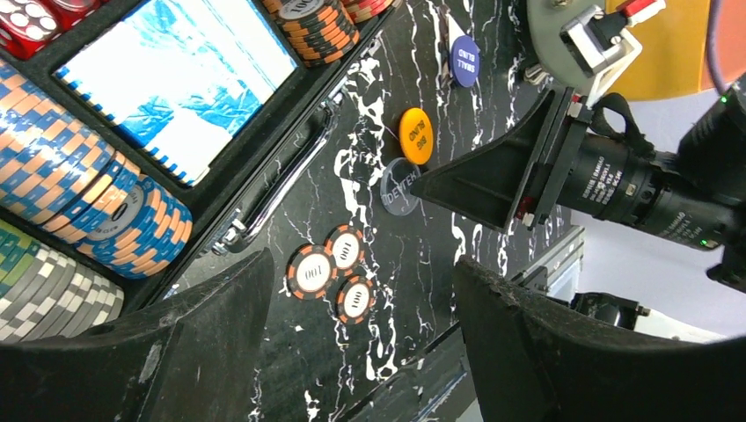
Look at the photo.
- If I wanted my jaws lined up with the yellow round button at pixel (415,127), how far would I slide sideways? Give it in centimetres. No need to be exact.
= 5 right
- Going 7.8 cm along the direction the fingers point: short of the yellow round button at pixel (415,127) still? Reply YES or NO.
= YES.
